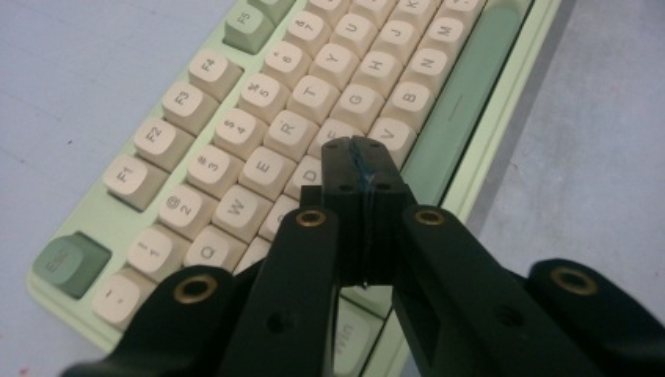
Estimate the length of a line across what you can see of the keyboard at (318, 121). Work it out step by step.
Real size ~ 21.5 cm
Edge pixels: (72, 212), (543, 38)
Apparent size = sqrt((543 - 72)**2 + (212 - 38)**2) = 502 px
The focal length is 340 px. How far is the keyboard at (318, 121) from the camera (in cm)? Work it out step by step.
Depth = focal length * real size / apparent size = 340 * 21.5 / 502 = 14.6 cm
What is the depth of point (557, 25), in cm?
17.5
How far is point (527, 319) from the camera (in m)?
0.052
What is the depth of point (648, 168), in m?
0.142
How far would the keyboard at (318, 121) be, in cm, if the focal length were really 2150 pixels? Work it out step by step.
Depth = focal length * real size / apparent size = 2150 * 21.5 / 502 = 92.1 cm
